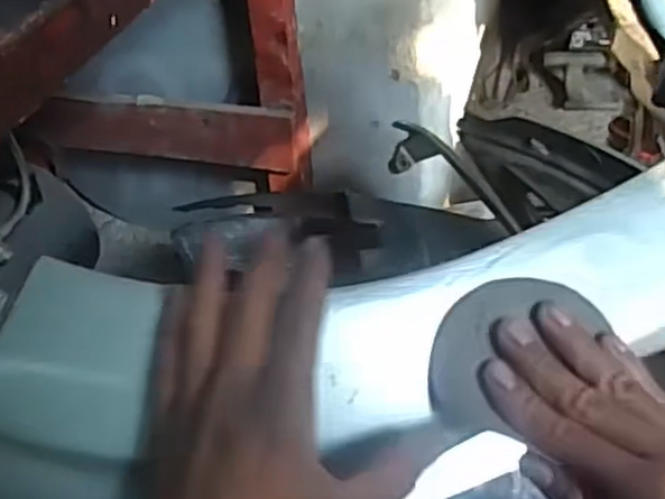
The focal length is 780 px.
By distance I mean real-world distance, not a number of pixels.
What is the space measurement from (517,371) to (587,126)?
1245 millimetres

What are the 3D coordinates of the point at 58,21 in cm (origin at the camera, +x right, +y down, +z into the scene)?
(-17.4, -14.5, 47.6)

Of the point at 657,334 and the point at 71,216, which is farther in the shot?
the point at 71,216

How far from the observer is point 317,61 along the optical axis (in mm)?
1044

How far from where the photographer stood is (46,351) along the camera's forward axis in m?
0.35

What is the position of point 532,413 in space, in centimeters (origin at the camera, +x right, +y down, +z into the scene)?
(8.7, 7.2, 36.3)

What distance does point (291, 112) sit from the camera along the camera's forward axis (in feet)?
3.34

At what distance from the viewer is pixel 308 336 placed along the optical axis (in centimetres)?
33.1

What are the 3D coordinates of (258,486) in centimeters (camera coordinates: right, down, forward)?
(-2.9, 8.9, 30.0)

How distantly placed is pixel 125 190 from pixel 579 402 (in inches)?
40.28

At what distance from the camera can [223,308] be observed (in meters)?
0.34

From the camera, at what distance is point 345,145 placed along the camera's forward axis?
1106mm

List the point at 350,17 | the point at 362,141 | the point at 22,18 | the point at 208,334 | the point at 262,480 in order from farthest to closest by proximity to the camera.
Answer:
the point at 362,141, the point at 350,17, the point at 22,18, the point at 208,334, the point at 262,480

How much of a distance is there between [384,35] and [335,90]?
109 millimetres

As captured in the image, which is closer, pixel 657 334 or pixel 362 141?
pixel 657 334

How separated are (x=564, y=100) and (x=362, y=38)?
66.7 cm

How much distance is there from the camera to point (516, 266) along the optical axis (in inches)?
15.47

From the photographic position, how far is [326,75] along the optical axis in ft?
3.46

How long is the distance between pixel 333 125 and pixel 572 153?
1.208ft

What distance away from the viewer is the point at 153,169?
4.046ft

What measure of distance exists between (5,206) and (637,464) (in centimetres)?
80.5

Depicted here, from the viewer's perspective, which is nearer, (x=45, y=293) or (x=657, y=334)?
(x=45, y=293)

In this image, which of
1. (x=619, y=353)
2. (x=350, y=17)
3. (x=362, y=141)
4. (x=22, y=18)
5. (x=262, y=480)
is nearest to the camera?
(x=262, y=480)
